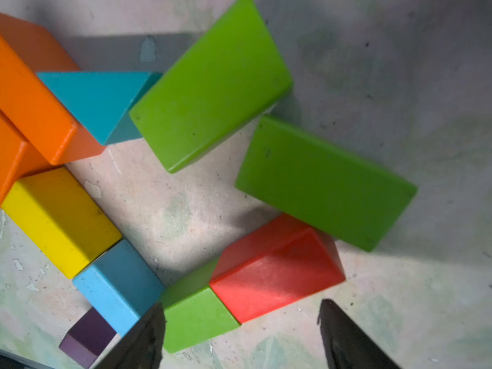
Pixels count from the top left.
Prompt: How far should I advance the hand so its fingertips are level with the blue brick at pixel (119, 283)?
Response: 1 inch.

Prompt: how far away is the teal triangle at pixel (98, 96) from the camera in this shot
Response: 3 inches.

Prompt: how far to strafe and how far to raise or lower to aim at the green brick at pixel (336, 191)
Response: 1 inch right, 2 inches up.

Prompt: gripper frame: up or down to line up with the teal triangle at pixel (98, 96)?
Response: Move up.

